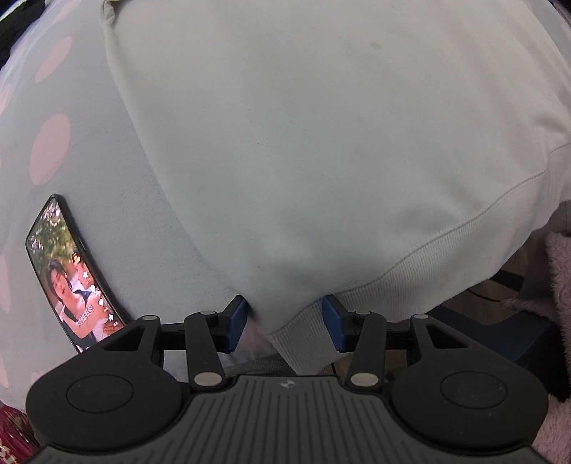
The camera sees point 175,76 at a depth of 15.0 cm.
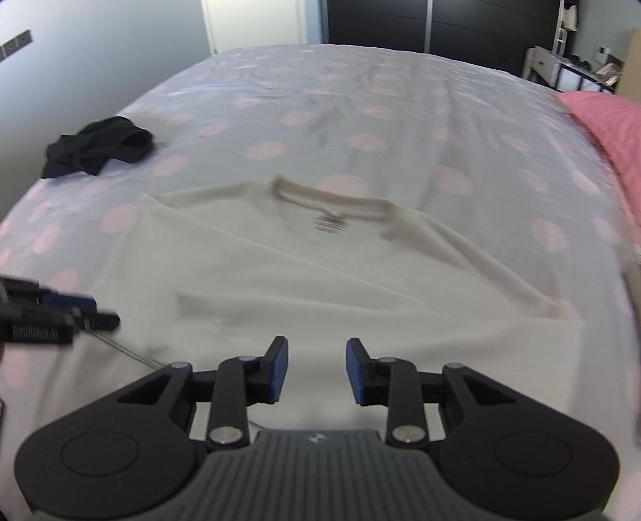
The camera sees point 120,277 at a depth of 34.4 cm.
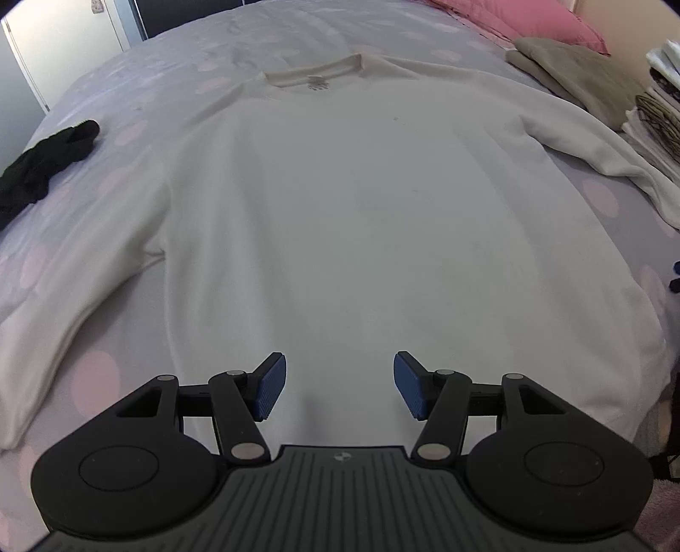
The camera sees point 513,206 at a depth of 29.5 cm.
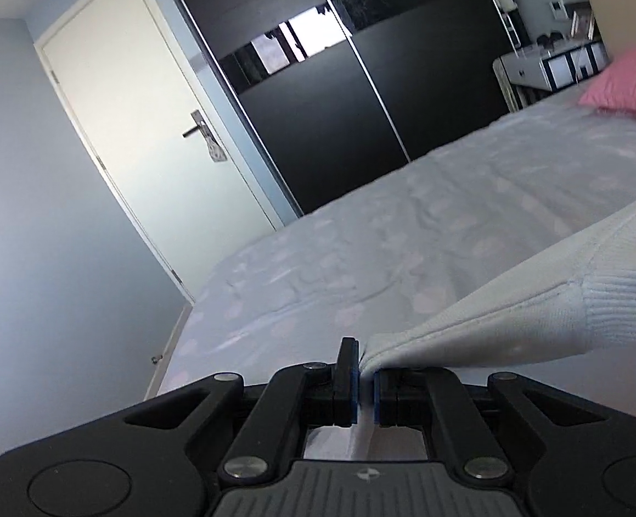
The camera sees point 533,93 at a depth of 161.4 cm.
